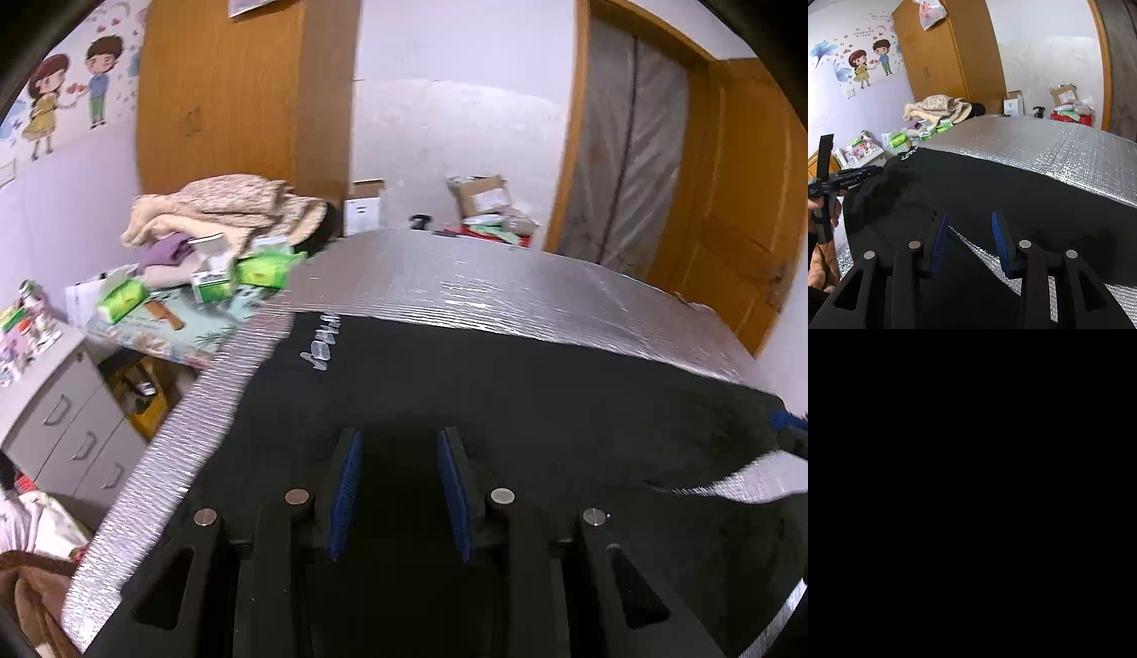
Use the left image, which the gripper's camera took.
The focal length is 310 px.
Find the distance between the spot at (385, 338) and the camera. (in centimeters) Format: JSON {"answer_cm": 25.9}
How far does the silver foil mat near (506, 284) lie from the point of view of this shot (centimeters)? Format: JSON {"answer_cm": 39.2}
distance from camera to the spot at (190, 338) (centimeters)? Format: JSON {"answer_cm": 47.2}
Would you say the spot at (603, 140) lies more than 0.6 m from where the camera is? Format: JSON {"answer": true}
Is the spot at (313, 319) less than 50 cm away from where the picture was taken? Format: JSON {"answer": true}
